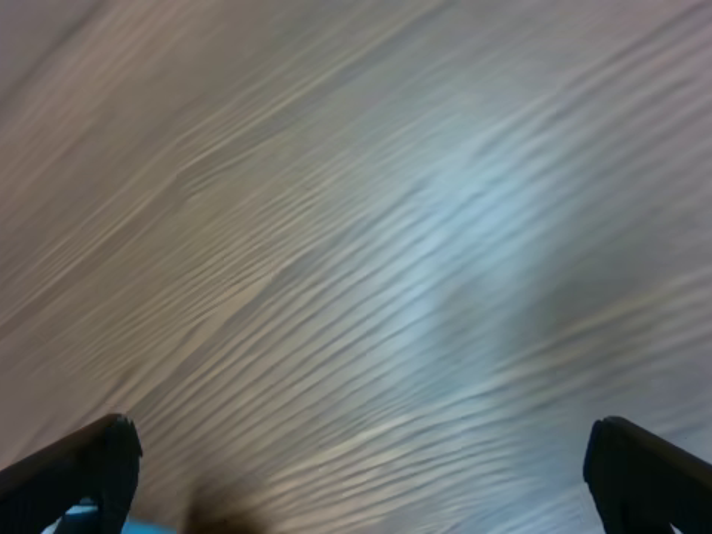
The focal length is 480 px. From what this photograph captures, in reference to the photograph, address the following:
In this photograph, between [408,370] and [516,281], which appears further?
[408,370]

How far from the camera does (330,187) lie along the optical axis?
31.2 cm

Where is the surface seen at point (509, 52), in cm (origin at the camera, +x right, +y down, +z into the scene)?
(8.9, -12.4, 27.4)

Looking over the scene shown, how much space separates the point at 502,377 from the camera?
11.05 inches

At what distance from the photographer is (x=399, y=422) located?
30.1cm

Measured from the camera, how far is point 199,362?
0.348m

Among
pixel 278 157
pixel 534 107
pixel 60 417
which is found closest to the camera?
pixel 534 107

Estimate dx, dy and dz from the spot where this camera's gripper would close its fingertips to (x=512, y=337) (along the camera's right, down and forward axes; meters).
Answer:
(0.090, 0.006, 0.183)

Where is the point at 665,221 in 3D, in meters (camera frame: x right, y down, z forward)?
(0.164, -0.024, 0.251)

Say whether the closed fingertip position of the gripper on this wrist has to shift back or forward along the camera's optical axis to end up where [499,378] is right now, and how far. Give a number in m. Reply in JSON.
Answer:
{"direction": "forward", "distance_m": 0.186}

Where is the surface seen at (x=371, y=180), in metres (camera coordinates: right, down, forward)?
(0.010, -0.055, 0.303)

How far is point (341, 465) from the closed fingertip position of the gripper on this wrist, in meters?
0.240

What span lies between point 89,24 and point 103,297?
0.213 m

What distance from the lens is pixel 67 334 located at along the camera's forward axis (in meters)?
0.389

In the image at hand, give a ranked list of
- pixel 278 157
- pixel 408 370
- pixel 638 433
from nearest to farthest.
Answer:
pixel 638 433 → pixel 408 370 → pixel 278 157

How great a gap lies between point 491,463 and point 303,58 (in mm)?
281

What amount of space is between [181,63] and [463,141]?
0.213m

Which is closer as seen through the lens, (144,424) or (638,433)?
(638,433)

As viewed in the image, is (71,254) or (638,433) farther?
(71,254)

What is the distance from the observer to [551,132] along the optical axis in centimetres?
26.8

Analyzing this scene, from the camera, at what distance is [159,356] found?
1.181 feet

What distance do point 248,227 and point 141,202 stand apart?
94 mm

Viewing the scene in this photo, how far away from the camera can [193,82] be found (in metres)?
0.344

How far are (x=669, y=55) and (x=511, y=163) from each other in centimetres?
9.6

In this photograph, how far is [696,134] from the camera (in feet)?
0.805

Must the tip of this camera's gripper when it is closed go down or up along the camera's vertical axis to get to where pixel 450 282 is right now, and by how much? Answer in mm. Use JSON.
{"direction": "up", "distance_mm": 25}

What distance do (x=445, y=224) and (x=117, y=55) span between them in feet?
0.925
